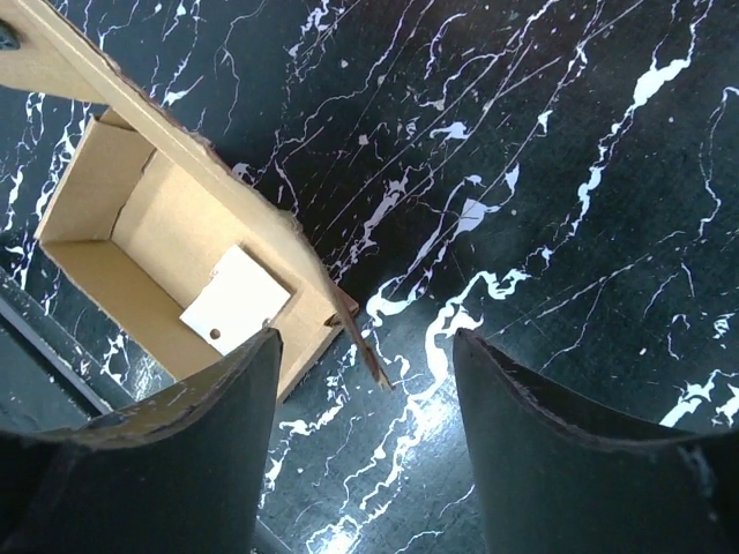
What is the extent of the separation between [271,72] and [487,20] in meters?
0.14

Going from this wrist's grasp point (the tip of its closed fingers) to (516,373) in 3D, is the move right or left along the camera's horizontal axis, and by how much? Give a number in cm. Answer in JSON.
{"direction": "right", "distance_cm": 3.4}

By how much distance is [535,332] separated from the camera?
0.25m

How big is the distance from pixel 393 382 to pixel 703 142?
205mm

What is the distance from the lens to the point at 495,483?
0.327ft

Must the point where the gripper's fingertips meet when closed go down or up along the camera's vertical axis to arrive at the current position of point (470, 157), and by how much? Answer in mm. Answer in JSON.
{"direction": "up", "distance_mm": 89}

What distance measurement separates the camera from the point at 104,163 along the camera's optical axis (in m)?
0.29

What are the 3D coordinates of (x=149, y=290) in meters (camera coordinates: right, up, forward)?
(-0.159, -0.006, 0.318)

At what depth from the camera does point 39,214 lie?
0.37 metres

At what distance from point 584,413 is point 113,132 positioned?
300 millimetres

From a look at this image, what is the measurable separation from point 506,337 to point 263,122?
203 mm

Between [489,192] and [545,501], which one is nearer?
[545,501]

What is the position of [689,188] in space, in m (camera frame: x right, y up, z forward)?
(0.155, 0.046, 0.219)

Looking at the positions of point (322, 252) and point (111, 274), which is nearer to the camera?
point (322, 252)

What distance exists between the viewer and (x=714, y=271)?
0.22 meters

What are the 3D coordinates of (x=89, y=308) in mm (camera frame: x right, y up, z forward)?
(-227, -21, 357)

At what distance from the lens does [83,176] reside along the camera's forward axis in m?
0.28

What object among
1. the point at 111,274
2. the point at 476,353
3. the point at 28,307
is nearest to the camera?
the point at 476,353

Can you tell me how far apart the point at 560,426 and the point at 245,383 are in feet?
0.23

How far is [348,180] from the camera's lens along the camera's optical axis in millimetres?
278

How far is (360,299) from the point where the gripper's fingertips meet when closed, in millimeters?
131

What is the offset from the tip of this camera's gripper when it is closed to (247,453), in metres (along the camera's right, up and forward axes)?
(-0.028, -0.021, -0.043)

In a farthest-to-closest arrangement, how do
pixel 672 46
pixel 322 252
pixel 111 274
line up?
pixel 111 274, pixel 322 252, pixel 672 46

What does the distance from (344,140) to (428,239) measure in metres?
0.08

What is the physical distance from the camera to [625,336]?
23.2 cm

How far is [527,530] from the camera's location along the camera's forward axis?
8.1 cm
